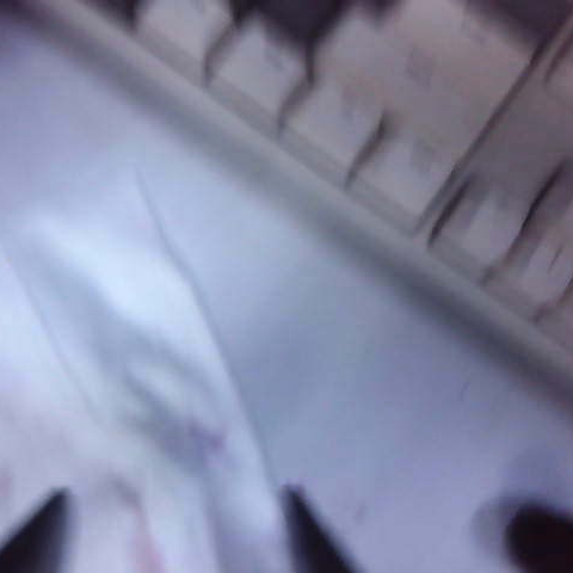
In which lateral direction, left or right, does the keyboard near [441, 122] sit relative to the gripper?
Right
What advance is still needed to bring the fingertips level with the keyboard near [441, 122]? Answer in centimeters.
9.1 cm
